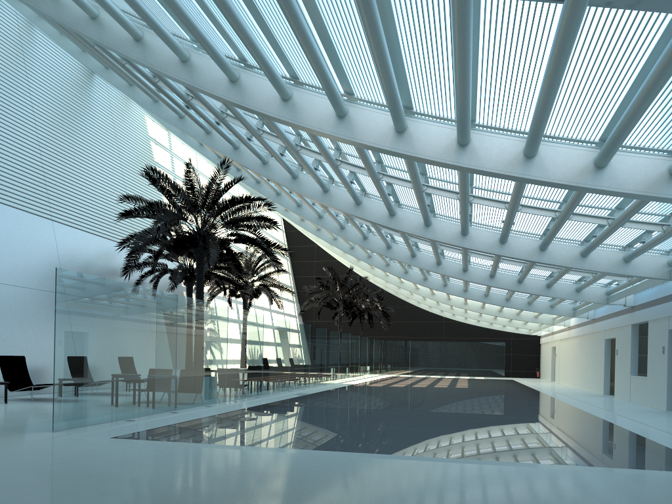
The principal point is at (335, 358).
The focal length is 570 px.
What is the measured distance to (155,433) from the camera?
962 centimetres

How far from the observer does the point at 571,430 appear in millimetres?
11234

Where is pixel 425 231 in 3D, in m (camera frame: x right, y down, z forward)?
(2.28, -3.24, 14.57)

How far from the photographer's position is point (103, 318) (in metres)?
10.4

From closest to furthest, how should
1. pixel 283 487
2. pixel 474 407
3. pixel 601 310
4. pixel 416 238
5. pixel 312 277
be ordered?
pixel 283 487 < pixel 474 407 < pixel 416 238 < pixel 601 310 < pixel 312 277

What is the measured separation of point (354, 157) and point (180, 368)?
6.11m

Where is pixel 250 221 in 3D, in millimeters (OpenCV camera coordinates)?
(-2494, -3989, 16661)

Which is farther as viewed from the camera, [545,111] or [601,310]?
[601,310]

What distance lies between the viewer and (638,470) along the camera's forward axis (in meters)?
7.22

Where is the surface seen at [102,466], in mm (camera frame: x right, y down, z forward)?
(-2668, 1233, 6542)

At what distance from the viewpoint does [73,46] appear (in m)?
16.9

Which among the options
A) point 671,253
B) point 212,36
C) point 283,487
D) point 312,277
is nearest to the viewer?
point 283,487

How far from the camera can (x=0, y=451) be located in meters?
7.37

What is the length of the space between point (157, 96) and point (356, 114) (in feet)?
27.5

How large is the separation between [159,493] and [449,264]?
16741mm

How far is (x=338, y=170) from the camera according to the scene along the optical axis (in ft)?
40.5

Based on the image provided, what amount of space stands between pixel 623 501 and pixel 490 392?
1872cm

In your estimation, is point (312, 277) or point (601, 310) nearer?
point (601, 310)

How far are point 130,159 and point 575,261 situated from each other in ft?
64.8

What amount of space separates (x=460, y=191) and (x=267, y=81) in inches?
158

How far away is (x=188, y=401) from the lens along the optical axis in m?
13.7

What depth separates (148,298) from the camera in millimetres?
11842
